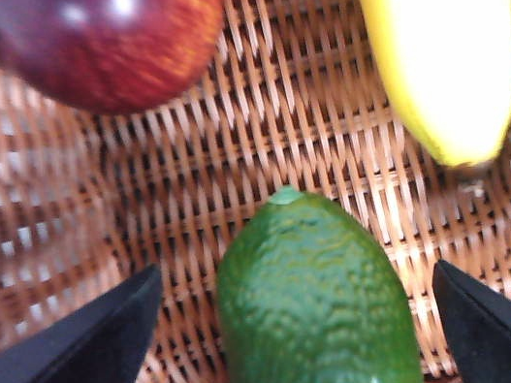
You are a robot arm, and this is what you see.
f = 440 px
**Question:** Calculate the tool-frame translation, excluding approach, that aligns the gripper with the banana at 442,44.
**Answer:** Shift 3.7 centimetres right and 6.1 centimetres up.

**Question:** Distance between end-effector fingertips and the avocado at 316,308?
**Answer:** The avocado at 316,308 is 2.1 centimetres away.

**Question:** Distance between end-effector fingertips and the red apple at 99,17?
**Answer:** The red apple at 99,17 is 8.2 centimetres away.

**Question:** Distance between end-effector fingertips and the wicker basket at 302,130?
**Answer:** The wicker basket at 302,130 is 5.7 centimetres away.

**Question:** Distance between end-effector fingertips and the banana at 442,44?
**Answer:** The banana at 442,44 is 7.3 centimetres away.

